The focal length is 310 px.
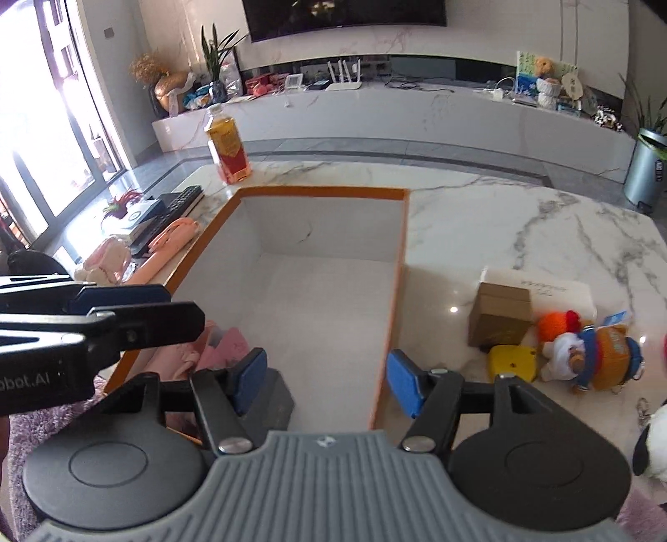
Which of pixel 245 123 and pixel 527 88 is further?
pixel 245 123

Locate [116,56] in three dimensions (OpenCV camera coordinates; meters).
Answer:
(-1.756, -1.853, 1.612)

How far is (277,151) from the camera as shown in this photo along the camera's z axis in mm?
1784

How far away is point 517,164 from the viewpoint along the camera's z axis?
1.378m

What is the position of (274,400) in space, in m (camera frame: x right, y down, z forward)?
(-0.045, 0.100, 0.247)

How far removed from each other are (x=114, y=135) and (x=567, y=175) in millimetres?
3273

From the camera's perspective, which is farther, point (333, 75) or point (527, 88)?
point (333, 75)

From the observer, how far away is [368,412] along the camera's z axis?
28.3cm

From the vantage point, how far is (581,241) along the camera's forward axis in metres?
0.393

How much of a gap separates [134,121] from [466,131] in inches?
100.70

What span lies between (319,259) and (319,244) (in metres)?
0.024

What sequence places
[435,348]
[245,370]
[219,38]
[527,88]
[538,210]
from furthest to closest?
[219,38] > [527,88] > [538,210] > [435,348] > [245,370]

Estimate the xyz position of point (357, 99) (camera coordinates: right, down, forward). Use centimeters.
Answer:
(16.2, -103.1, 155.6)

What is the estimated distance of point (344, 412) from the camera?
0.286m

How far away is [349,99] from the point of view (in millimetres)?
1570

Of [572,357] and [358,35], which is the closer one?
[572,357]

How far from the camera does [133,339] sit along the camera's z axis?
89 mm

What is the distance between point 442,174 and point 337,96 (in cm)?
133.1

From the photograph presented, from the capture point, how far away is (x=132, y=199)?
72.3 centimetres

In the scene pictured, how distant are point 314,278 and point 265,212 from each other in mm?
109

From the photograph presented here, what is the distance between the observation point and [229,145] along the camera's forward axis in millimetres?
593

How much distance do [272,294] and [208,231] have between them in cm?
12.0

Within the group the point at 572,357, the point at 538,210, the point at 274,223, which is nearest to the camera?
the point at 572,357
